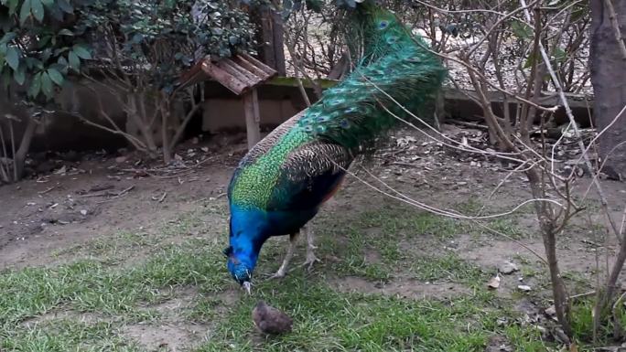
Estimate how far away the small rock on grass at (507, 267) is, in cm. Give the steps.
Edge pixels: (498, 268), (519, 268)
Actual size ≈ 11.5 cm
Apparent size = 519 - 498 = 21 px
Focal length ≈ 740 px
Distance from the camera = focal length × actual size / apparent size = 740 × 11.5 / 21 = 405.2 cm
